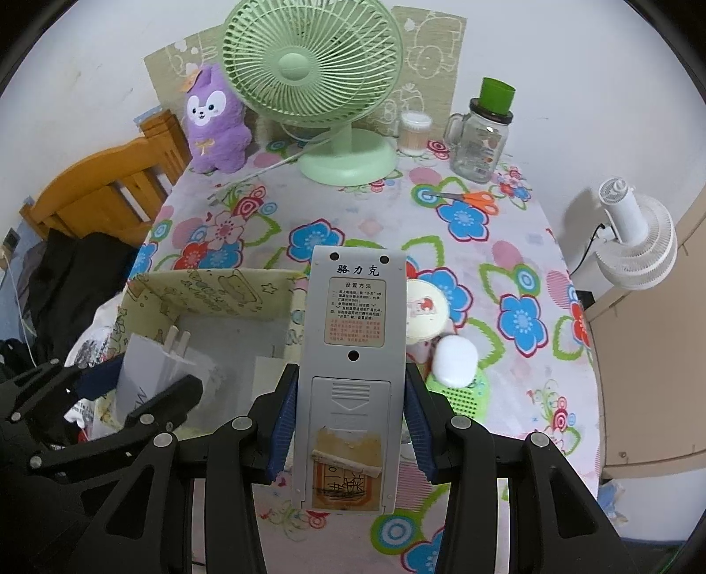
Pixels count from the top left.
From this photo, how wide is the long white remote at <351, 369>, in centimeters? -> 4.3cm
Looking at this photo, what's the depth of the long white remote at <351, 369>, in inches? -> 4.2in
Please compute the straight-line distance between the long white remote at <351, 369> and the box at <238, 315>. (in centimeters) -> 20.9cm
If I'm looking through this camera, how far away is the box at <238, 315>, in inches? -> 10.9in
